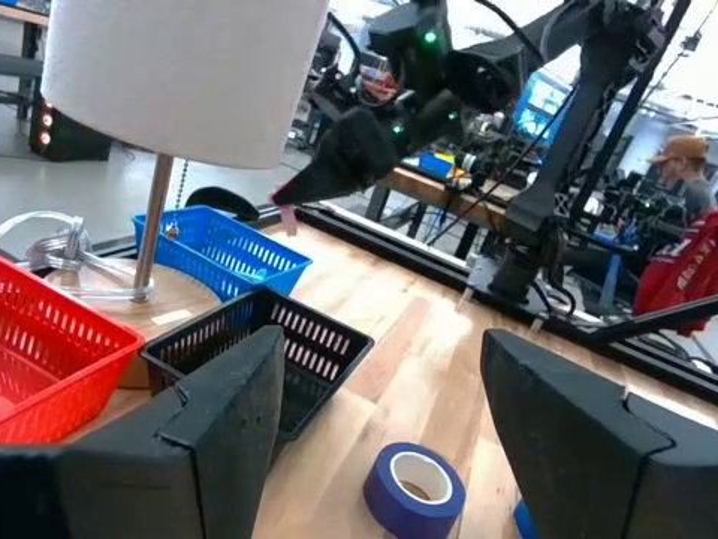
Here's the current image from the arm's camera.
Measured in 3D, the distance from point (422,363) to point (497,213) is 1.33 m.
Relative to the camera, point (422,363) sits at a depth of 0.53 m.
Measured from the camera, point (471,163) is 1.90 m away.
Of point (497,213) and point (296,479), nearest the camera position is point (296,479).
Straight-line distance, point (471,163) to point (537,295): 1.19 m.
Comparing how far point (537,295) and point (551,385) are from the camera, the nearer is point (551,385).
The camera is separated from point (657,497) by 0.06 m.
